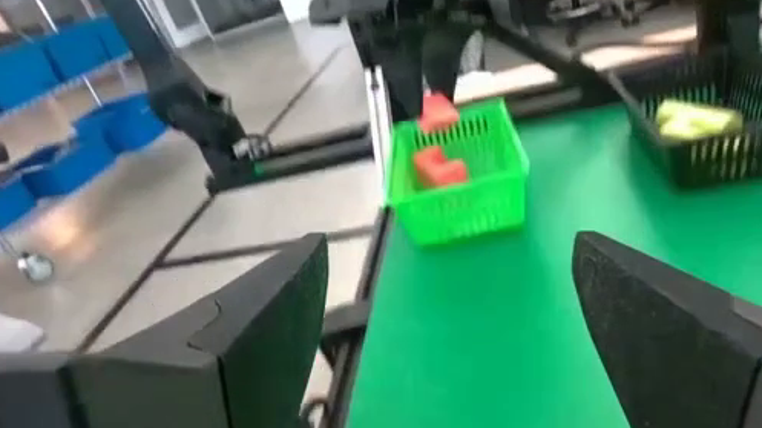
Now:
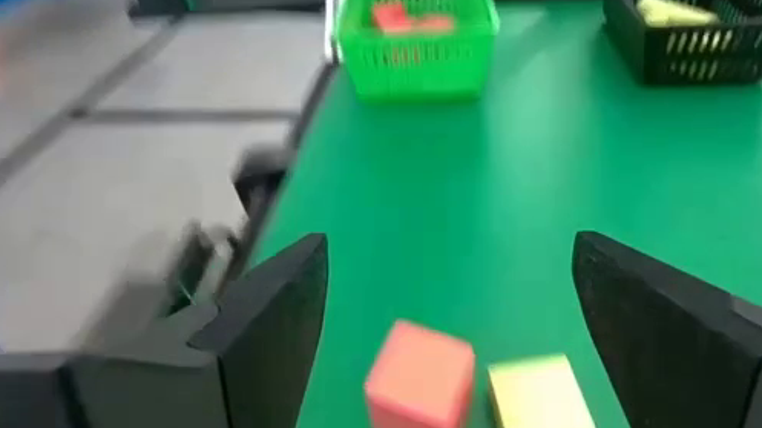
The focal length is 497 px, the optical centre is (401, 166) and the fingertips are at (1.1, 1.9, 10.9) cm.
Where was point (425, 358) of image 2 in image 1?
out of view
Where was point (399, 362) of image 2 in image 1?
out of view
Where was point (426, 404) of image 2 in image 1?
out of view
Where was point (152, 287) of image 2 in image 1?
out of view
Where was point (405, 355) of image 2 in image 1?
out of view
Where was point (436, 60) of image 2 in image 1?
[478, 204]
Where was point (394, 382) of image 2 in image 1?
out of view
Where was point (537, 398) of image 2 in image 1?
out of view
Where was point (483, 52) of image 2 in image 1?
[519, 191]
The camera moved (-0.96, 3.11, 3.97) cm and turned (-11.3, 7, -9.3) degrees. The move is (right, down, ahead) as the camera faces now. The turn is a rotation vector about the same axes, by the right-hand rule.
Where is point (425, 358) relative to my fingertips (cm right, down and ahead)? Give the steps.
Same point in image 1: out of view, so can't triangulate
Estimated depth ≈ 17.7 cm
Right of the camera = (x - centre x) × depth / focal length = (425 - 401) × 17.7 / 497 = 0.9 cm
Down from the camera = (y - centre y) × depth / focal length = (358 - 166) × 17.7 / 497 = 6.8 cm
From the fingertips = (right, down, depth) - fingertips = (0.9, 6.8, 17.7) - (1.1, 1.9, 10.9) = (-0.2, 4.9, 6.8) cm
Between the fingers? no
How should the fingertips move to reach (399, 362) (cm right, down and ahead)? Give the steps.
Same point in image 1: out of view, so can't triangulate
Estimated depth ≈ 17.6 cm
Right of the camera = (x - centre x) × depth / focal length = (399 - 401) × 17.6 / 497 = -0.1 cm
Down from the camera = (y - centre y) × depth / focal length = (362 - 166) × 17.6 / 497 = 6.9 cm
From the fingertips = (right, down, depth) - fingertips = (-0.1, 6.9, 17.6) - (1.1, 1.9, 10.9) = (-1.2, 5.0, 6.7) cm
Between the fingers? no
